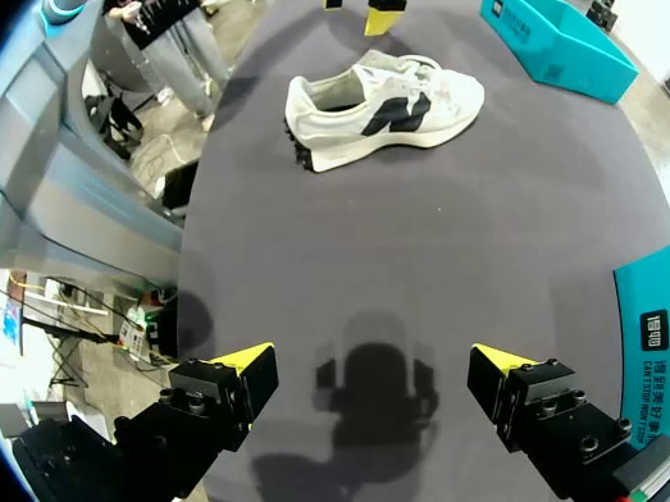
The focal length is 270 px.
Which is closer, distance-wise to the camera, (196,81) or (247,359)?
(247,359)

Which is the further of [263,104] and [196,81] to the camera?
[196,81]

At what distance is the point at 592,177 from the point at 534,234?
7.86 inches

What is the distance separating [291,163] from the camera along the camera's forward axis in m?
0.367

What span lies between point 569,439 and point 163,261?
83.3 cm

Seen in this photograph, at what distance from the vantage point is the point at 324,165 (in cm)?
34.5

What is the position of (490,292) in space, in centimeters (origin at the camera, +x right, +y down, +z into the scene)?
(17.9, 4.9, 27.3)

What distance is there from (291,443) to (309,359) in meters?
0.114

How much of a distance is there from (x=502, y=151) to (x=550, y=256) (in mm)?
170

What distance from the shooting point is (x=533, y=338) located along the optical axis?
0.246 meters

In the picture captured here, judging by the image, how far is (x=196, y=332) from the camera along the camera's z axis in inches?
12.49

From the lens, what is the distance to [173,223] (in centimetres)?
69.8

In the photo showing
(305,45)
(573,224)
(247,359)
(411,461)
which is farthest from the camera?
(305,45)

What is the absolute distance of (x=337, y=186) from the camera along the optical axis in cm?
34.4

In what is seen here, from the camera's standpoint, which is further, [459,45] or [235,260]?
[459,45]

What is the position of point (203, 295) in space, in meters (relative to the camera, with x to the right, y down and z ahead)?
(-0.180, 0.058, 0.331)

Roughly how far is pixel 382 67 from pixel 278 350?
37.9cm

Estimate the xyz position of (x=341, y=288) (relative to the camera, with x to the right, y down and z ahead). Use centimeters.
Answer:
(0.7, 4.3, 30.5)

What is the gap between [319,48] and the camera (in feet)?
1.503

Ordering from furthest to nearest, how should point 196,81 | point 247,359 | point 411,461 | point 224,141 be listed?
point 196,81 → point 224,141 → point 411,461 → point 247,359

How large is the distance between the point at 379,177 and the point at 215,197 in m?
0.241

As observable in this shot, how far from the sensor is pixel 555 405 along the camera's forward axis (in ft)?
0.169

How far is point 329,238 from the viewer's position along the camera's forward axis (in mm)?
324
